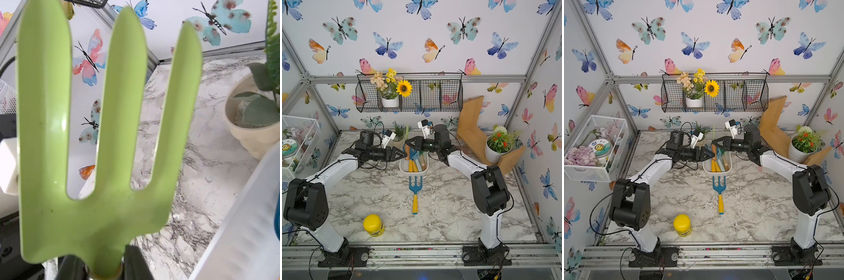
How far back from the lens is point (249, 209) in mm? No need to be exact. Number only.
251
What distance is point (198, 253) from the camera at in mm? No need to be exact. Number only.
309
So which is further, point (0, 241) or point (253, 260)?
point (253, 260)
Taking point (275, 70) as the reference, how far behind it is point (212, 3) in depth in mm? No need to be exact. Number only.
164
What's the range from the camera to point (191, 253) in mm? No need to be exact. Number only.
314
